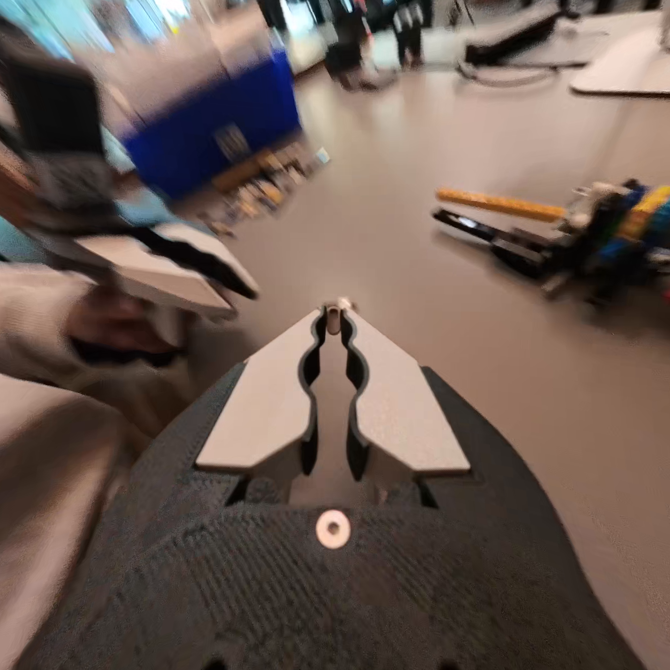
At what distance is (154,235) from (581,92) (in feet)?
1.56

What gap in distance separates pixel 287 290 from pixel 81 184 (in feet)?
0.53

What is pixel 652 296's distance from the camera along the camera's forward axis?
0.17 metres

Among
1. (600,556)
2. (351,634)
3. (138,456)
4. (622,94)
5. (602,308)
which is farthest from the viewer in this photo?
(622,94)

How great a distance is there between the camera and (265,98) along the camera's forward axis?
1.461ft

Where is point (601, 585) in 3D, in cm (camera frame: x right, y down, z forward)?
(10.7, 10.0, 11.2)

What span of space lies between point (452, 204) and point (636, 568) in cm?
27.3

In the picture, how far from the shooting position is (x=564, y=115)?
1.007 ft

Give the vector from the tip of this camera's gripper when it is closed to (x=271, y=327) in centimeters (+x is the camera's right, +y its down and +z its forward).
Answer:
(-5.6, 0.8, 9.4)

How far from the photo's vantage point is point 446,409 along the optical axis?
0.258 ft

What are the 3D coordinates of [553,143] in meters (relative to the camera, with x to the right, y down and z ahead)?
(0.221, -0.192, 0.283)

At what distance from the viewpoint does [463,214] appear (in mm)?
262

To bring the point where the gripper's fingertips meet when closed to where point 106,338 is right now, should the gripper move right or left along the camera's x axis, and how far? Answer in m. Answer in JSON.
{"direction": "left", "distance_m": 0.173}

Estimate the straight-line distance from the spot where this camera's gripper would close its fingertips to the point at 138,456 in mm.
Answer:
189

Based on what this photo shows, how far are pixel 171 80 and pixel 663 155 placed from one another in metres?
0.55

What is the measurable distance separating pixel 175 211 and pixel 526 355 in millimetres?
503

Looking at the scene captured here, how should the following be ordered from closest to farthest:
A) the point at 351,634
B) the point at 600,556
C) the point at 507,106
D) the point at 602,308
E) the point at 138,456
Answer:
the point at 351,634
the point at 600,556
the point at 602,308
the point at 138,456
the point at 507,106

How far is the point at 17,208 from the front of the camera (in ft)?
4.26

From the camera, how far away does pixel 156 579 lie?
1.73 inches

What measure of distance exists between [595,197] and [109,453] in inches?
13.45

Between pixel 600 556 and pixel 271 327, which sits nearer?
pixel 600 556

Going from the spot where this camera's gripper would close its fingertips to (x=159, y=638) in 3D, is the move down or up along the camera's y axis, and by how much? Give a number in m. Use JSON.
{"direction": "down", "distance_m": 0.056}

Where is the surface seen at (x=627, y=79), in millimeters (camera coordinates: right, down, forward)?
(318, -277, 305)

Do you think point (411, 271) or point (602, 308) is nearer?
point (602, 308)

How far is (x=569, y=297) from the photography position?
0.612 feet

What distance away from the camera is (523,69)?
1.305 ft

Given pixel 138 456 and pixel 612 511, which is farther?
pixel 138 456
